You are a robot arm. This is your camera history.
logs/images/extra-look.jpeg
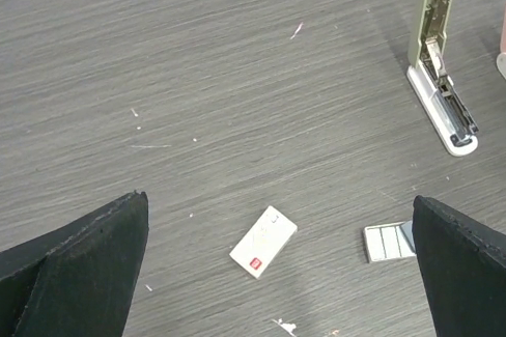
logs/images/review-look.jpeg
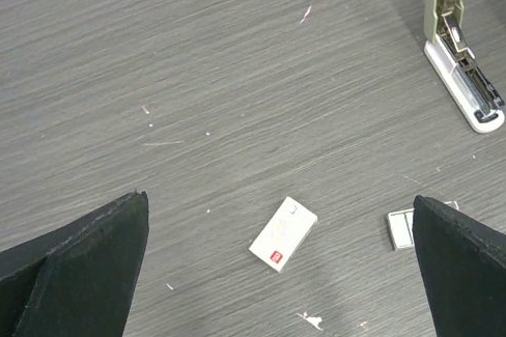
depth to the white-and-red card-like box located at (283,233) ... 36.4 centimeters
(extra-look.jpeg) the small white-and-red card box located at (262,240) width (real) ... 3.1 centimeters
